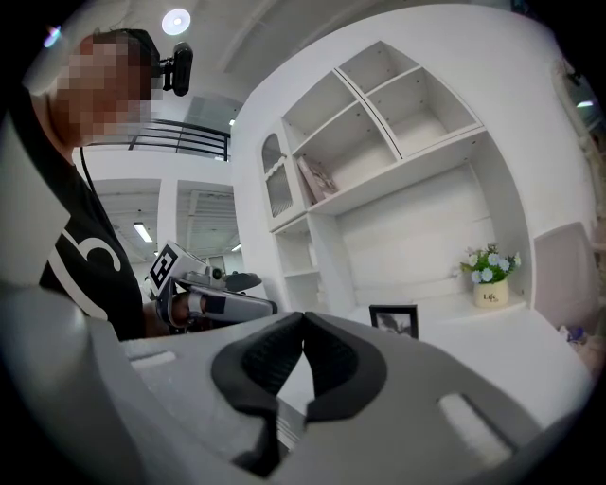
Could you estimate how far pixel (334, 220) is from the camera?
0.78 m
distance camera pixel (210, 227)
3.45 m
How far is pixel (215, 153) from where the picture was taken?
2.03 m
How far apart are pixel (311, 142) and pixel (210, 227) in real space, point to point?
3.81 m
I'd like the distance from the camera to pixel (378, 118).
0.38 m
Depth of pixel (199, 247) from the viewer?
4.35 m
